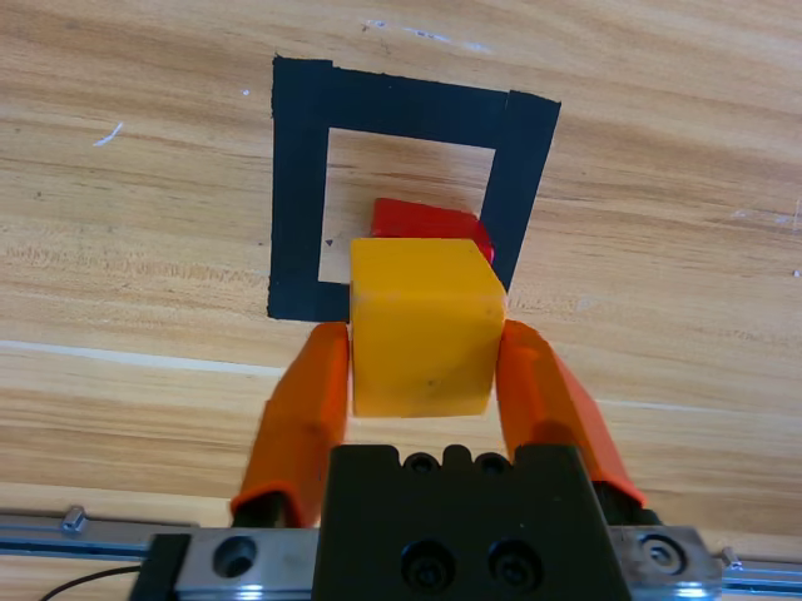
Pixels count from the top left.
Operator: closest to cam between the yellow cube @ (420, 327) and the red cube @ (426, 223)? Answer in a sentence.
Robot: Looking at the yellow cube @ (420, 327) and the red cube @ (426, 223), what sits nearer the lens is the yellow cube.
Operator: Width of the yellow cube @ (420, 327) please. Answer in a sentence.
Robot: The span of the yellow cube @ (420, 327) from edge to edge is 4.0 centimeters.
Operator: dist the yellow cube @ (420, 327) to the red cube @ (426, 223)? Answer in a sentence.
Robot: The segment joining the yellow cube @ (420, 327) and the red cube @ (426, 223) has a length of 6.6 centimeters.
